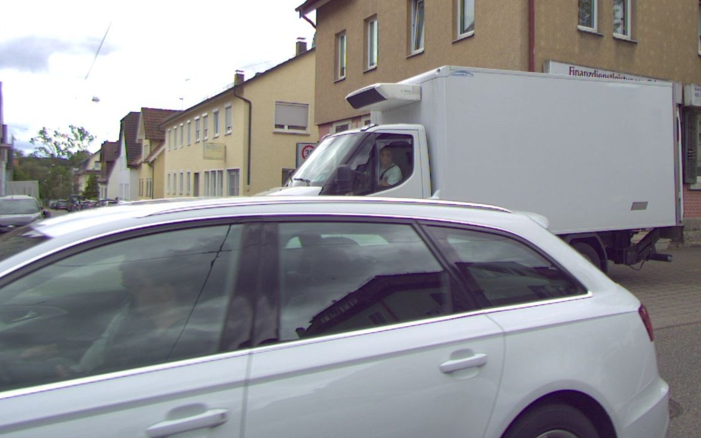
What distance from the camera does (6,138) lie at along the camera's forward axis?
6446cm

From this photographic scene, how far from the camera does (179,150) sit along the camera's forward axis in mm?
39540

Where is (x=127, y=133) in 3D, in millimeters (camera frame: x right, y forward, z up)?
(-23592, 63215, 8809)

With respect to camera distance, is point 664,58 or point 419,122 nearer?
point 419,122

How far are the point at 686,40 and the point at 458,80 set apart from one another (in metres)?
10.0

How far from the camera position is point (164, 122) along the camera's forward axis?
44.1m

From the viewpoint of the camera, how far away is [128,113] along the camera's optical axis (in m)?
65.0

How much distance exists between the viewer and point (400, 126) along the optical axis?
7237 millimetres

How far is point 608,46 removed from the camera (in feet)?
41.4

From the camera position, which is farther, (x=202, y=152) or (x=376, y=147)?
(x=202, y=152)

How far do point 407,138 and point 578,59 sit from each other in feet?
22.6

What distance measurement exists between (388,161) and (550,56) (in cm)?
598

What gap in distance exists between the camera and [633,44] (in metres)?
13.0

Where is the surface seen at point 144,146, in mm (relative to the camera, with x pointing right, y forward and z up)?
(-18184, 52690, 6277)

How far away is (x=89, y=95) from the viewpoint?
3025 cm

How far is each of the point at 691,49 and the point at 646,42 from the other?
175 cm

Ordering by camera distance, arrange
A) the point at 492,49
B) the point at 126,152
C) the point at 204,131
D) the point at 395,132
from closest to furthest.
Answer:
1. the point at 395,132
2. the point at 492,49
3. the point at 204,131
4. the point at 126,152

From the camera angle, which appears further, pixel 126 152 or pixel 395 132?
pixel 126 152

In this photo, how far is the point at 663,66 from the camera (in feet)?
44.4

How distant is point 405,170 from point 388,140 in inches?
22.9

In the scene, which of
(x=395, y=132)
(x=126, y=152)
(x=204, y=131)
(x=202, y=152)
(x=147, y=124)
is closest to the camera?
(x=395, y=132)

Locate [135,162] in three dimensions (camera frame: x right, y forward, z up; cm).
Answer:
(-2028, 5652, 526)

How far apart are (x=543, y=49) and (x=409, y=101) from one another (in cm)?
532
